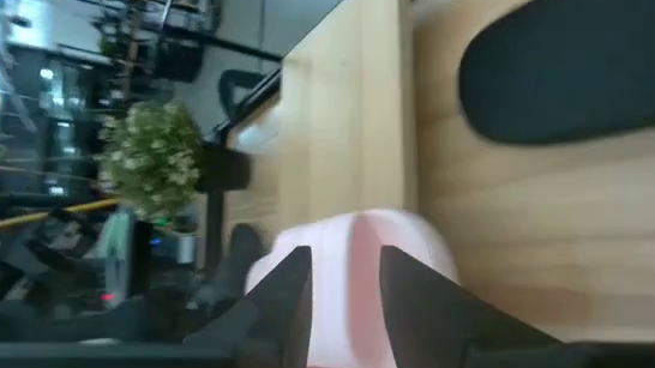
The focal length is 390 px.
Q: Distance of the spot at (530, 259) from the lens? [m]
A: 0.224 meters
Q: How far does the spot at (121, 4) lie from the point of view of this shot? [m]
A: 3.976 meters
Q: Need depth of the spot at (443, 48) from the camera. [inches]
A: 11.7 inches
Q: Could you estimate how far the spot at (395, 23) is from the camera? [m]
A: 0.288 meters
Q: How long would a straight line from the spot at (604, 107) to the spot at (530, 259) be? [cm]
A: 9.1 centimeters
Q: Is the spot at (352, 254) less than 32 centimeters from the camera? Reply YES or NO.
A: YES
